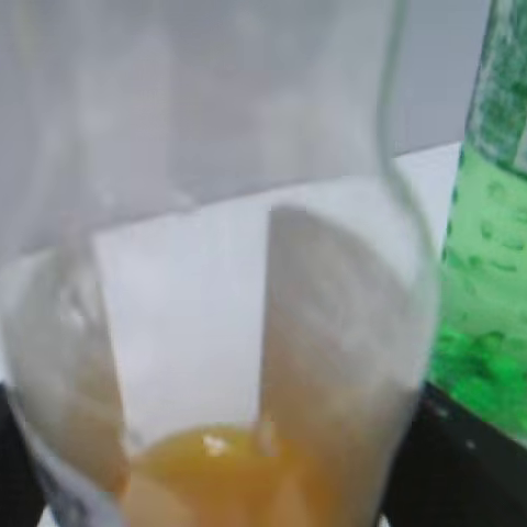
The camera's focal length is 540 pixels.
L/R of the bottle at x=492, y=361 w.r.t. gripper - right
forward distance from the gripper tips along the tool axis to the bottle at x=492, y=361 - 5.9 centimetres
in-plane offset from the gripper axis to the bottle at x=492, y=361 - right 9.5 centimetres, down 2.7 centimetres
